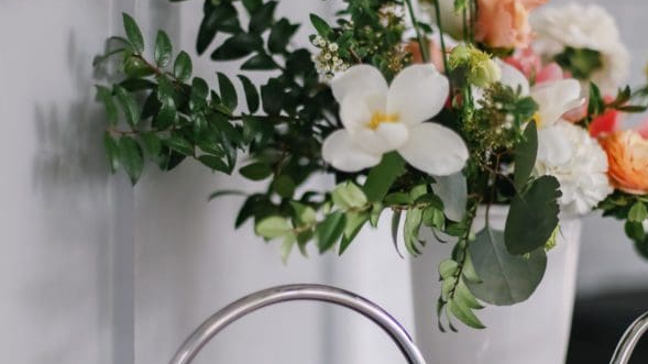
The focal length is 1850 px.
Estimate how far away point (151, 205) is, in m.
1.015
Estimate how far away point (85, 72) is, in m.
0.952
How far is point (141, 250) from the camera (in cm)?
100.3
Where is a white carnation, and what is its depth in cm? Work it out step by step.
Pixel: (582, 36)
Edge pixels: (534, 10), (627, 69)
Apparent size = sqrt((627 - 534)^2 + (69 - 10)^2) = 110 px
True size ≈ 7.0 cm
Depth = focal length * true size / apparent size = 1850 * 7.0 / 110 = 117.7 cm
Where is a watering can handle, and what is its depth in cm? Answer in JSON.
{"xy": [189, 355], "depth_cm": 89.3}
